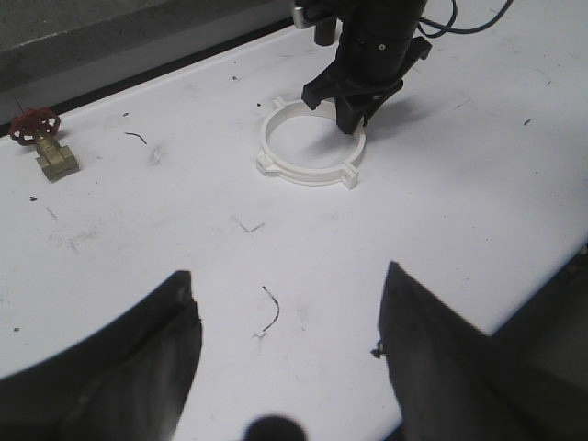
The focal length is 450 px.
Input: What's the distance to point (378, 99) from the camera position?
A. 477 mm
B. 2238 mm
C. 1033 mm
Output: A
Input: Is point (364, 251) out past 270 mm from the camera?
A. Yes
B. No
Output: A
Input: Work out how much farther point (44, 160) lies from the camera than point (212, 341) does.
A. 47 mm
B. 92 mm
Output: B
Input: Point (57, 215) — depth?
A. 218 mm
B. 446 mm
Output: B
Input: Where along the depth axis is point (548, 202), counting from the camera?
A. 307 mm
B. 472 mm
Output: B
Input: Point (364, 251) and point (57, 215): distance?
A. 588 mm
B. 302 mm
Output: B
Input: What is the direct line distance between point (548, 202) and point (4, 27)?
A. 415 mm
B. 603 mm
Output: B
